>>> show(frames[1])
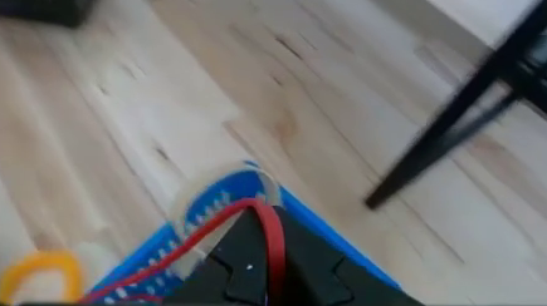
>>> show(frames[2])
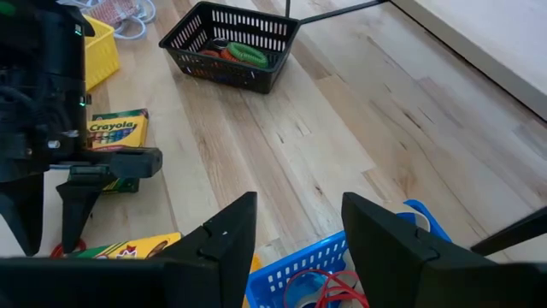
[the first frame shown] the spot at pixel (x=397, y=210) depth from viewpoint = 30.4 centimetres
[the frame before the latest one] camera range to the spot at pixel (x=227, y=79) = 34.0 centimetres
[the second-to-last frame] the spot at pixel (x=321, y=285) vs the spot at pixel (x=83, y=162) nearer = the spot at pixel (x=321, y=285)
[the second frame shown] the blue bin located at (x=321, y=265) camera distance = 22.5 centimetres
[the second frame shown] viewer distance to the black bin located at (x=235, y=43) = 38.3 centimetres
